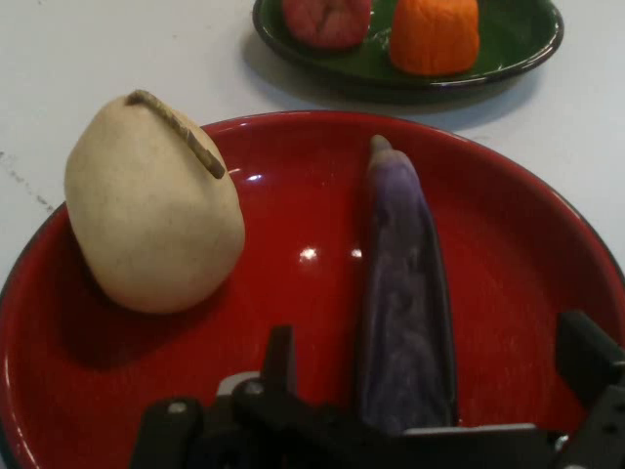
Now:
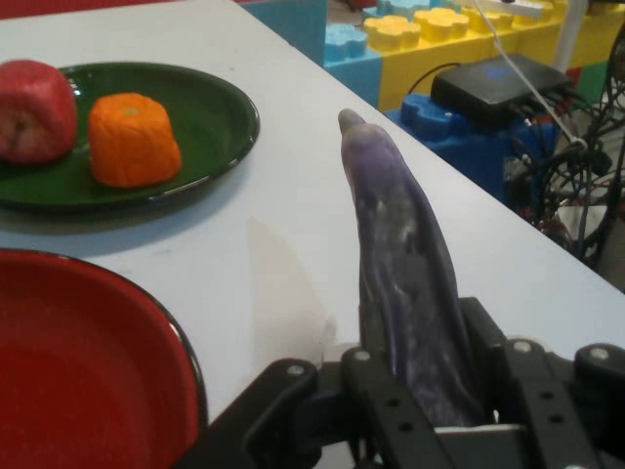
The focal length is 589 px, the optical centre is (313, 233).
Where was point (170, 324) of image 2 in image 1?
[553, 191]
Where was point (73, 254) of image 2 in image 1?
hidden
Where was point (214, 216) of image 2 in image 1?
[520, 108]
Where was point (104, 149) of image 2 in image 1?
[416, 34]
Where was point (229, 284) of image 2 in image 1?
[557, 172]
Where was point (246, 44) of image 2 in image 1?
out of view
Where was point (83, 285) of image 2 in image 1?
[445, 151]
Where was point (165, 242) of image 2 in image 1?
[478, 129]
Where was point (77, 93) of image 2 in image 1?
out of view
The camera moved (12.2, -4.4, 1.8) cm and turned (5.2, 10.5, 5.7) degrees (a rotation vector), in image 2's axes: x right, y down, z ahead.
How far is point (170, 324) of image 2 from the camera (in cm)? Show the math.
Same point in image 1: (553, 191)
Lens distortion: small
With the camera's turn undone = (553, 191) rotated by (-5.2, -10.5, -5.7) degrees = (432, 228)
Parallax in x = 432 - 170 = 262 px
Pixels from centre = 432 - 313 = 119 px
Depth = (focal length × move right - pixels from centre × move ahead) / parallax = (589 × 12.2 - 119 × 1.8) / 262 = (7185.8 - 214.2) / 262 = 6971.6 / 262 = 26.6 cm
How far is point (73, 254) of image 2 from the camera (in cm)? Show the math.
Same point in image 1: hidden, so can't triangulate
Depth by eye ≈ 36.0 cm
